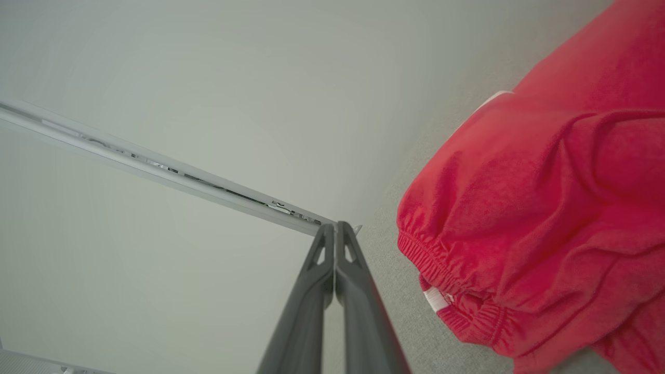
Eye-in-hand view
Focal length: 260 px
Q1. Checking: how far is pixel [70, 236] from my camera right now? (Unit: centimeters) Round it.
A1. 72 centimeters

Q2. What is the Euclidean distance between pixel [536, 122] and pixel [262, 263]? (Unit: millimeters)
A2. 792 millimeters

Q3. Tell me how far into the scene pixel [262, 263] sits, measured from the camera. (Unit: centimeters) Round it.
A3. 81 centimeters

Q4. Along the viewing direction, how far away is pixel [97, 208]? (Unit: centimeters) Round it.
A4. 69 centimeters

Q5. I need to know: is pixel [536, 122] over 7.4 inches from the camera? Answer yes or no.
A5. no

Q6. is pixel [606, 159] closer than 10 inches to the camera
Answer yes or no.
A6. yes

